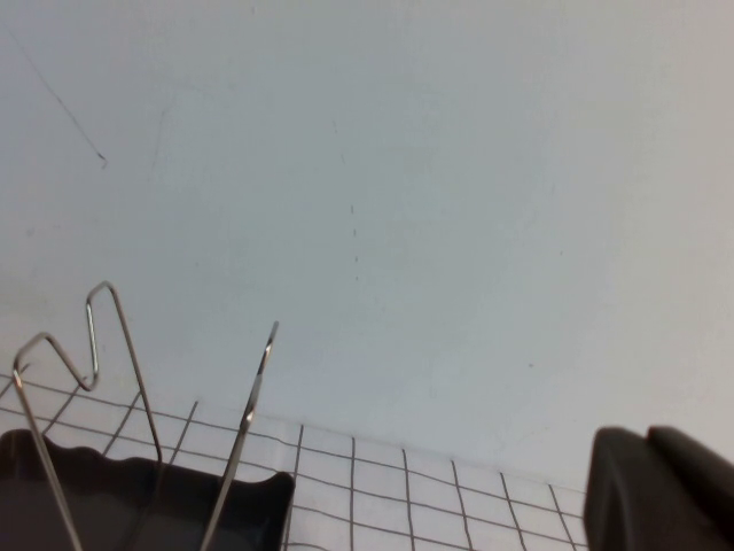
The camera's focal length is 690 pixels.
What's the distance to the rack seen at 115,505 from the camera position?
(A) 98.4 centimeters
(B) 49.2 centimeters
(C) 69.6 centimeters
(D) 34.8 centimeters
B
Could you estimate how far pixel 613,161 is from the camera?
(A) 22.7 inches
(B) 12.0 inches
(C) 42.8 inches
A
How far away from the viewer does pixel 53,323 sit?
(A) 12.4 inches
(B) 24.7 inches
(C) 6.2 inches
B
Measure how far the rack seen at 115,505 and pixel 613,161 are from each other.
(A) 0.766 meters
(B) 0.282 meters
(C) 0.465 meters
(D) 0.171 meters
C
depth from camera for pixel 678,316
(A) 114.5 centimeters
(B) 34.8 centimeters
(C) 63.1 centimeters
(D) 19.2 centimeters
C
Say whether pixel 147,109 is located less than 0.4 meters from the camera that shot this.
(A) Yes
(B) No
B
